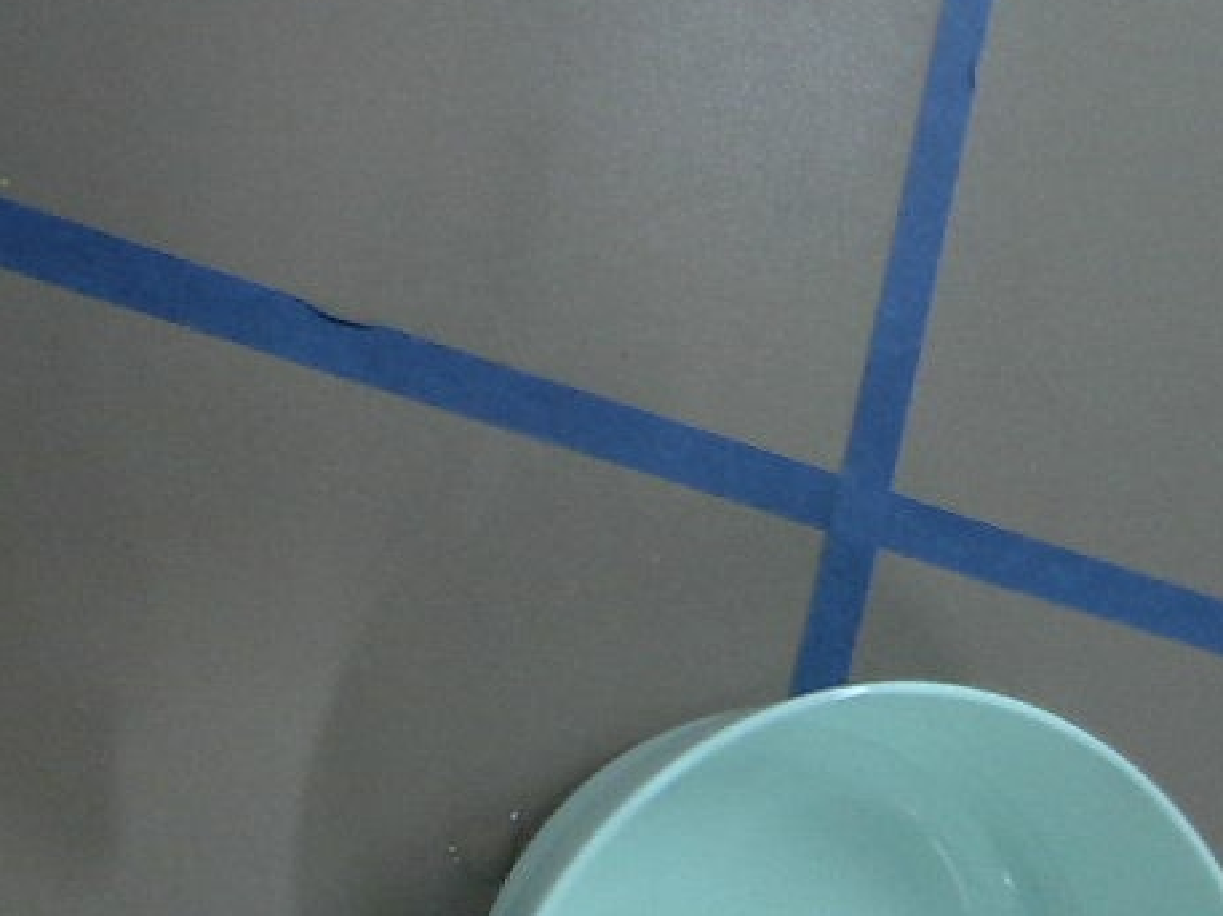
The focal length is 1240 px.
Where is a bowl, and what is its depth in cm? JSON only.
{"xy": [898, 853], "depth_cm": 19.9}
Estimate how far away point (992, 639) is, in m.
0.215
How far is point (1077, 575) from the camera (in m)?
0.220
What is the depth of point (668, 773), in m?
0.153
